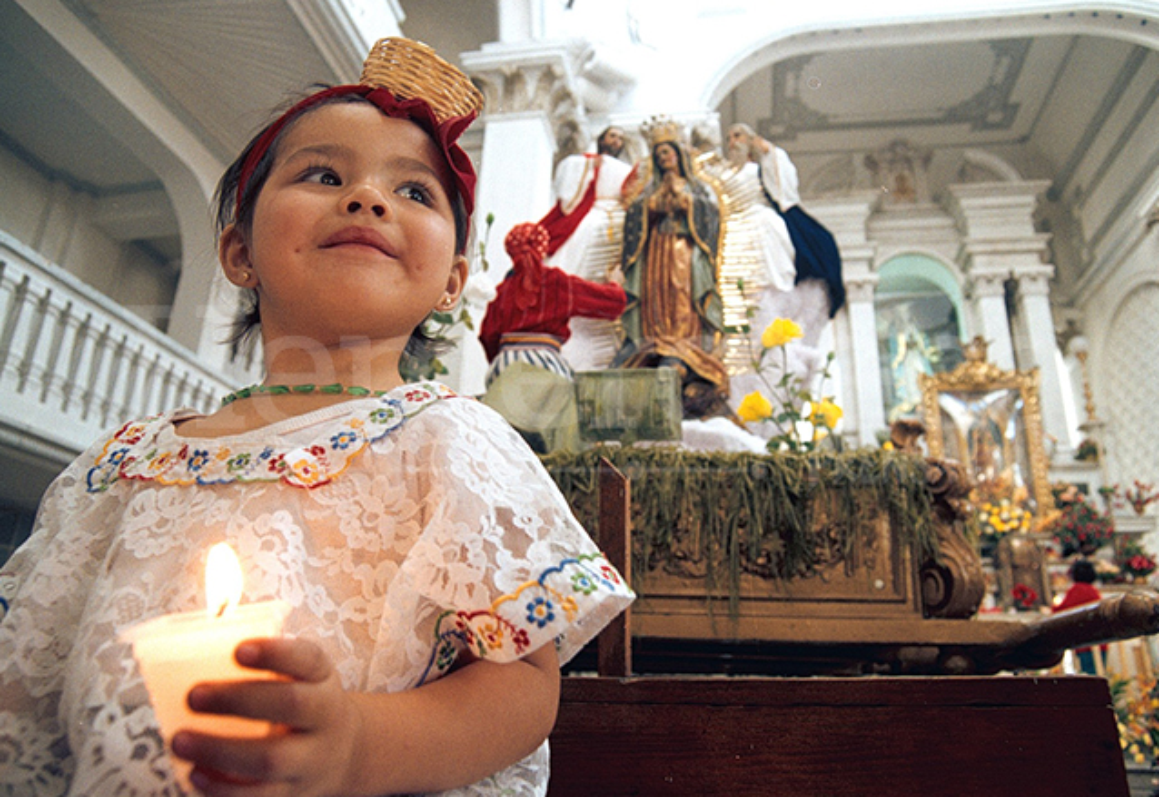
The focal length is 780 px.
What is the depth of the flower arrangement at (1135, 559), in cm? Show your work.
Edges: (1118, 546), (1151, 574)
True span ≈ 32.6 cm
Span in the image = √((1151 − 1118)² + (574 − 546)²) = 43 px
Distance from the camera = focal length × true span ÷ span in the image = 780 × 32.6 ÷ 43 = 591.3 cm
